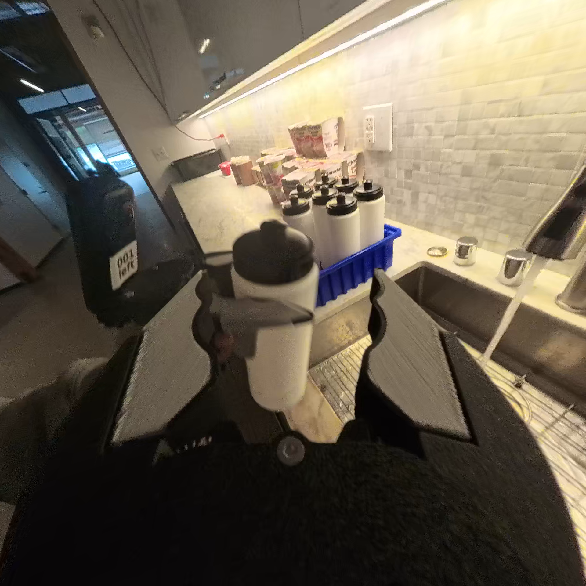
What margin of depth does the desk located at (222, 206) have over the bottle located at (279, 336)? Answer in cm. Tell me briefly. by 129.0 cm
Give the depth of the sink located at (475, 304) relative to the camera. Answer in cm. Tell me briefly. 57.0 cm, roughly.
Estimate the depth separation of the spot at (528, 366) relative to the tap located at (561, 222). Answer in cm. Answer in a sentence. It's 29.1 cm farther away.
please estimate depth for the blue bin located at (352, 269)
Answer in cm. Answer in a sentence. I'd estimate 58.1 cm.
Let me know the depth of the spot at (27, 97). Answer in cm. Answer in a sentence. The depth is 462.8 cm.
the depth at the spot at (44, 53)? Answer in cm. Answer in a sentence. Its depth is about 426.4 cm.
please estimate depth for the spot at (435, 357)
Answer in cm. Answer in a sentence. The spot at (435, 357) sits about 7.9 cm away.
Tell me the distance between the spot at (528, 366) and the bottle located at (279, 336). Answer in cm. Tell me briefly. About 61.9 cm, straight-line.
